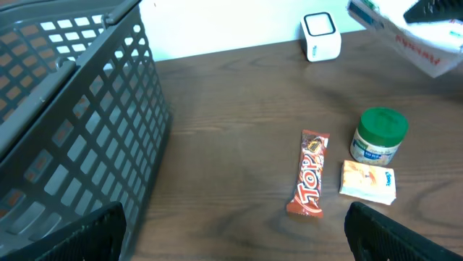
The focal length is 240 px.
### The gripper is over the red TOP candy bar and must go to the green lid. Which way across the image should it move, left or right?
right

### Sweeping the gripper from the image's right edge toward its left edge, which object does it meet first, the green lid or the red TOP candy bar?
the green lid

